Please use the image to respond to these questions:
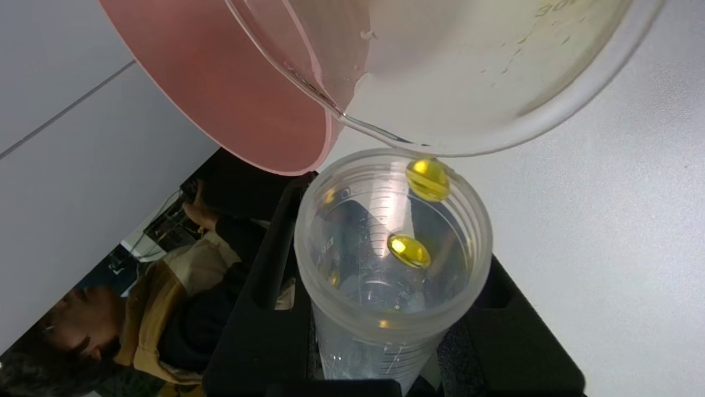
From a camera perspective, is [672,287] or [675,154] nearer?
[675,154]

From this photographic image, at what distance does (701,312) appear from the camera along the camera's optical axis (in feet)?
0.73

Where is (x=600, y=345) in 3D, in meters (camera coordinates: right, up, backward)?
(0.187, -0.111, -0.305)

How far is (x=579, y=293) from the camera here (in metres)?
0.28

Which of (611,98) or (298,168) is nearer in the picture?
(611,98)

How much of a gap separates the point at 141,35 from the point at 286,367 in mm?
221

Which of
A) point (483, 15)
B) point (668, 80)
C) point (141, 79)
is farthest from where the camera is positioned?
point (141, 79)

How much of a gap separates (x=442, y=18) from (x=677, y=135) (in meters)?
0.11

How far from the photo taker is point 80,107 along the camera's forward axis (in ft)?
1.10

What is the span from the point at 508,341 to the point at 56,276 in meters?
0.59

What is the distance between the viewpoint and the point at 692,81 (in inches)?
5.77

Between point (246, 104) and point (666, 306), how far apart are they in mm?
274

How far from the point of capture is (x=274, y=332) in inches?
2.85

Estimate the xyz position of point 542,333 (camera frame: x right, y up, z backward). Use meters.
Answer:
(0.035, -0.025, -0.073)

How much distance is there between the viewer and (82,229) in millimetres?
470

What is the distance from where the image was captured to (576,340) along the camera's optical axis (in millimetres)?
322

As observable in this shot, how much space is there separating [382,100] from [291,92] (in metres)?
0.06

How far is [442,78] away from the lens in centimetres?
21.4

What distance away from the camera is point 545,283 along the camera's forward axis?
29.0 cm

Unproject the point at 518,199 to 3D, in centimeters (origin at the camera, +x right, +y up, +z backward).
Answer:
(10.0, 0.0, -24.3)

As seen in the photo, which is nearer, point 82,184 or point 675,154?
point 675,154

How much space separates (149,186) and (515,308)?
577 millimetres

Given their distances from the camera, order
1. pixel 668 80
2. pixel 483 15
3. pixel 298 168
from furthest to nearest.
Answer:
pixel 298 168 > pixel 483 15 > pixel 668 80
